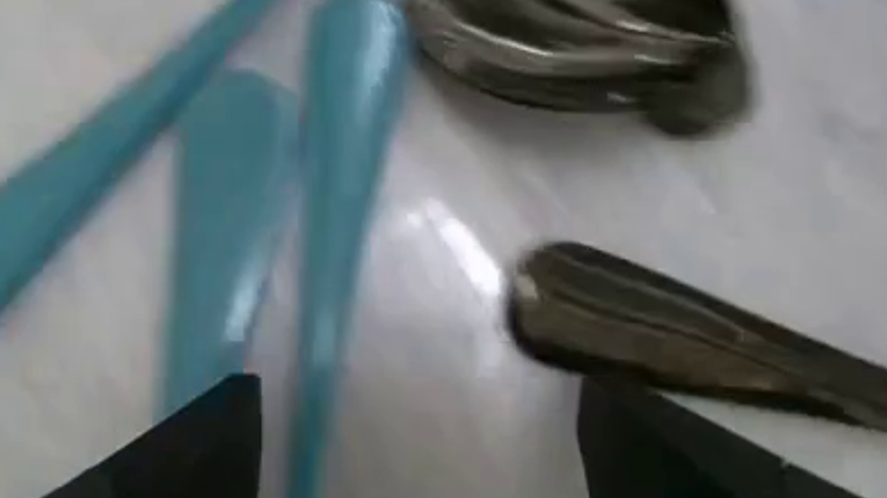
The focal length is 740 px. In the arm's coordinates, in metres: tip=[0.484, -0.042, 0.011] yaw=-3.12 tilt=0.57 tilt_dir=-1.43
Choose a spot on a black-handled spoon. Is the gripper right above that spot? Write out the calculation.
Black-handled spoon: at (610, 319)
Going straight down, the gripper lands at: (413, 410)
Offset right in the picture: about 0.031 m
Offset up in the picture: about 0.013 m
Picture right, in the arm's axes = (cos(yaw), sin(yaw)) = (cos(-3.12), sin(-3.12)) = (-1.000, -0.022)
Picture up, in the arm's axes = (-sin(yaw), cos(yaw)) = (0.022, -1.000)
Move = offset right * picture right + offset up * picture up = 0.031 * (-1.000, -0.022) + 0.013 * (0.022, -1.000) = (-0.031, -0.014) m
Target = tip + move = (0.484, -0.042) + (-0.031, -0.014) = (0.453, -0.056) m
Length of the move = sqrt((-0.031)^2 + (-0.014)^2) = 0.034 m
Lined up (within 0.02 m)? 0.034 >= 0.02, so no
